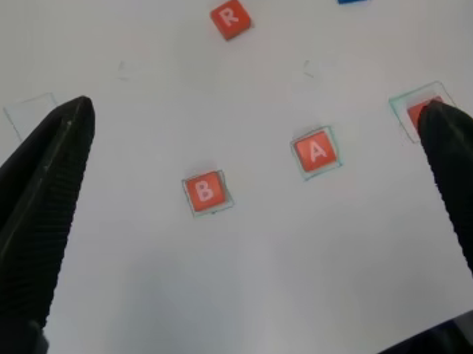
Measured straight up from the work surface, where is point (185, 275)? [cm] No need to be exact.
0 centimeters.

